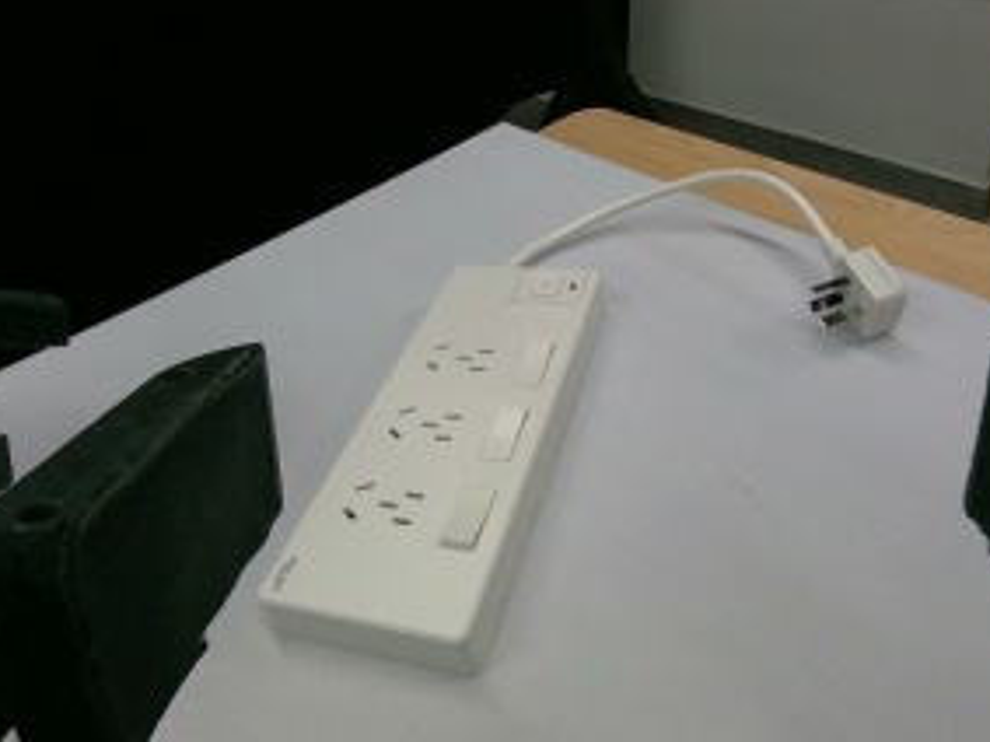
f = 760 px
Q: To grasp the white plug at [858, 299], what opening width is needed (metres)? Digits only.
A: 0.036
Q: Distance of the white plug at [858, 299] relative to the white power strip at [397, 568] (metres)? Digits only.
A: 0.240
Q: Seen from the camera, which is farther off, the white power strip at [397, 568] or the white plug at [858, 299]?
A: white plug
